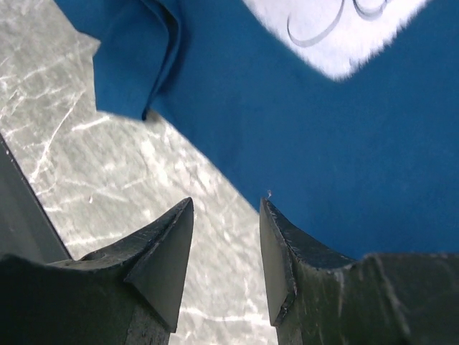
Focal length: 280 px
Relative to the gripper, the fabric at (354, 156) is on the right.
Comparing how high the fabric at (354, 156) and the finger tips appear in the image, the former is higher.
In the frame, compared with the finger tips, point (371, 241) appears lower.
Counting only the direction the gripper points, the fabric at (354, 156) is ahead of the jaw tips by 6.7 centimeters.
